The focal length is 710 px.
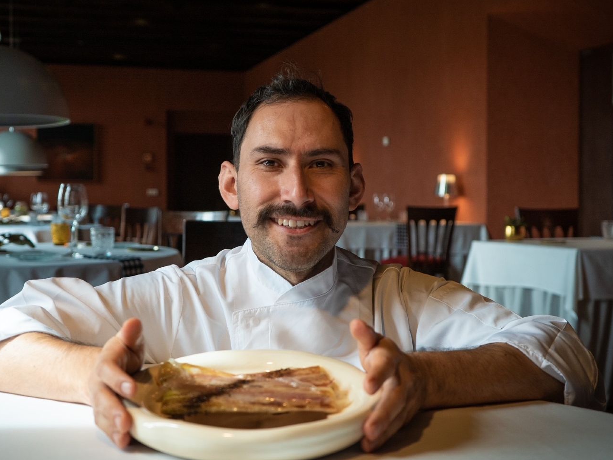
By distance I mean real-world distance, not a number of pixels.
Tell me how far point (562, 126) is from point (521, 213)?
319cm

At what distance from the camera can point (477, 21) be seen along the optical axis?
24.1 ft

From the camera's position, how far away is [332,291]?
126cm

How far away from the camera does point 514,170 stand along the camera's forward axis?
7474 millimetres

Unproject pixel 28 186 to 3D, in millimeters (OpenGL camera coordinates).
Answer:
(-5013, 780, -12595)

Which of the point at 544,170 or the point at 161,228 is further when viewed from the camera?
the point at 544,170

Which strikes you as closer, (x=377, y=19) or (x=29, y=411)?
(x=29, y=411)

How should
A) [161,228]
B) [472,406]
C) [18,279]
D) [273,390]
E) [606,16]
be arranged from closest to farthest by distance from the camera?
[273,390]
[472,406]
[18,279]
[161,228]
[606,16]

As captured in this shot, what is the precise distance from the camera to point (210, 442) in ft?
2.09

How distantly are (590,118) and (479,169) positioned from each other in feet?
4.49

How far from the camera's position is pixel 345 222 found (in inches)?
48.3

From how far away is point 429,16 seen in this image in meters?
8.05

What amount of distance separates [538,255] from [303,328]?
264cm

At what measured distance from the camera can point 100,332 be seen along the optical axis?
1130mm

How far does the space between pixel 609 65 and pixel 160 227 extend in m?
4.94

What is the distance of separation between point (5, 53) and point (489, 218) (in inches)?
207

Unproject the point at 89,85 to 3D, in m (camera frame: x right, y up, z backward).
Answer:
(-4.01, 2.67, -12.97)

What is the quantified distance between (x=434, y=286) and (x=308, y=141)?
34cm

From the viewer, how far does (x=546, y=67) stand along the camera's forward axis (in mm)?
7628

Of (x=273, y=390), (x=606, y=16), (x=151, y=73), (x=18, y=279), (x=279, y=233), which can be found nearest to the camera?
(x=273, y=390)

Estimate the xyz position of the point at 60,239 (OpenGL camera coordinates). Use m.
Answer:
(-1.25, -0.05, -3.55)

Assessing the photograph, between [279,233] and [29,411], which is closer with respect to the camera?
[29,411]

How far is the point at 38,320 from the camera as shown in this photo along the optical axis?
1.04 m
